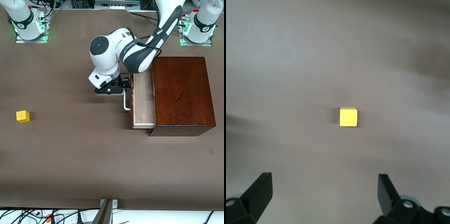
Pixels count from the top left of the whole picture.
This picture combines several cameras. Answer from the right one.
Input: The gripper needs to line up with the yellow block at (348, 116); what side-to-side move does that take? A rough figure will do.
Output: right 4cm
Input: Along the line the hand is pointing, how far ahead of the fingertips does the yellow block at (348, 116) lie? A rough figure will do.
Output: around 36cm
